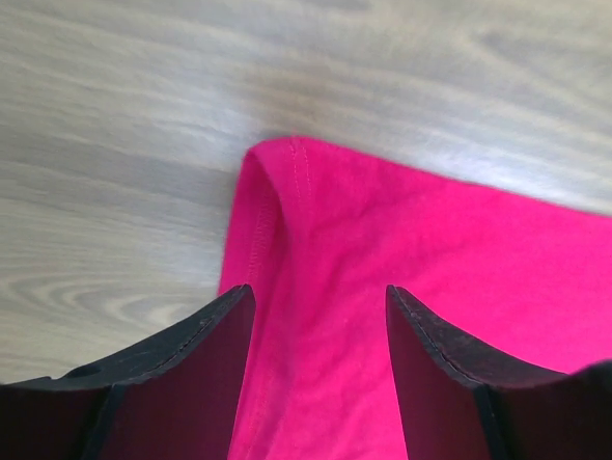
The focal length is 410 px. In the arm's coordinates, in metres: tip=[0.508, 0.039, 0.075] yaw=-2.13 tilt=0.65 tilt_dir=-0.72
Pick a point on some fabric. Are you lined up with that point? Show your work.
Fabric: pixel (556, 285)
Where the gripper would land if it went straight down: (309, 254)
Offset right in the picture ≈ 0.138 m
Offset up in the picture ≈ -0.025 m
Picture right, in the arm's axes = (cos(yaw), sin(yaw)) = (cos(-2.13), sin(-2.13)) = (-0.531, -0.848)
Picture up, in the arm's axes = (-sin(yaw), cos(yaw)) = (0.848, -0.531)
Move = offset right · picture right + offset up · picture up = 0.138 · (-0.531, -0.848) + (-0.025) · (0.848, -0.531) = (-0.094, -0.104) m
Goal = tip + move = (0.508, 0.039) + (-0.094, -0.104) = (0.414, -0.065) m
Distance to move = √((-0.094)² + (-0.104)²) = 0.140 m
Lined up (within 0.02 m)? 0.140 ≥ 0.02, so no
